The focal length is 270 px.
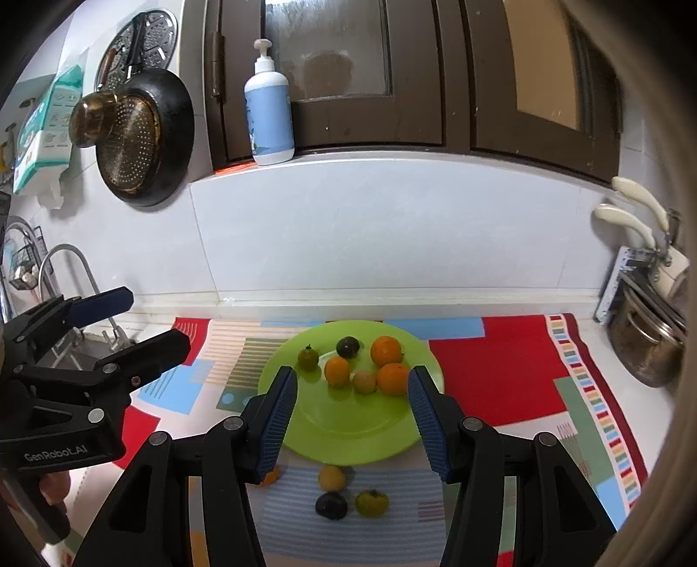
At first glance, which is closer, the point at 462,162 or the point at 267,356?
the point at 462,162

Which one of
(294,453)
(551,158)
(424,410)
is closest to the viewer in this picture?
(424,410)

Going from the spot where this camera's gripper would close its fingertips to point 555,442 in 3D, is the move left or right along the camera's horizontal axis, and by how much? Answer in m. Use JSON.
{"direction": "right", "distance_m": 0.064}

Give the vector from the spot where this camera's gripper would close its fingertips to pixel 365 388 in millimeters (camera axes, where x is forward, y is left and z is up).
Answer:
(163, -14, -63)

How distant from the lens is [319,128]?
326 millimetres

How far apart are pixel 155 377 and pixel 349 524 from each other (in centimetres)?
20.2

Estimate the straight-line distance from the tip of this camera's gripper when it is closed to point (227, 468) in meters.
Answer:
0.082

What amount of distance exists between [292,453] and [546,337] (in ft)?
1.323

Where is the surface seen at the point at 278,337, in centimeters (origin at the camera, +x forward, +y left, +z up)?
(38.7, 11.1, -5.6)

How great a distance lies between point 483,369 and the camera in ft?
1.045

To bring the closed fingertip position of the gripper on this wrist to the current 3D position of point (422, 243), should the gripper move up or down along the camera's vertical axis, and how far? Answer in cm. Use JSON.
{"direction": "up", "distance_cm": 11.3}

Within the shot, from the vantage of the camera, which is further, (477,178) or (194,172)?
(194,172)

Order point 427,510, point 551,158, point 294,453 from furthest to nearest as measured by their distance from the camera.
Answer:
point 551,158 → point 294,453 → point 427,510

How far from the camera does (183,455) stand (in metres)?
0.061

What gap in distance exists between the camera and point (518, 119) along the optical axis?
28.2 centimetres

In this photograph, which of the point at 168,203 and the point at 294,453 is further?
the point at 168,203

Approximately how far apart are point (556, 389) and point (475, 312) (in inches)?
6.83

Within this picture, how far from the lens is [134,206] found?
321 mm

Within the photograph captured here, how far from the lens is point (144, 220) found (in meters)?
0.337

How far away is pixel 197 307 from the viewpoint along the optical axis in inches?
16.18

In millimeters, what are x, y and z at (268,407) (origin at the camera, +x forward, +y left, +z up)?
(88, 30, -39)

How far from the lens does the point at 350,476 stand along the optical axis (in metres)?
0.219

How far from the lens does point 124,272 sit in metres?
0.398

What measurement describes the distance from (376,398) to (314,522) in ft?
0.512

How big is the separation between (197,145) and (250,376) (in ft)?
1.144

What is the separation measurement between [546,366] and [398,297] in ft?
0.816

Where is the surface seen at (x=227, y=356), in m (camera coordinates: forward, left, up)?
(0.365, 0.187, -0.084)
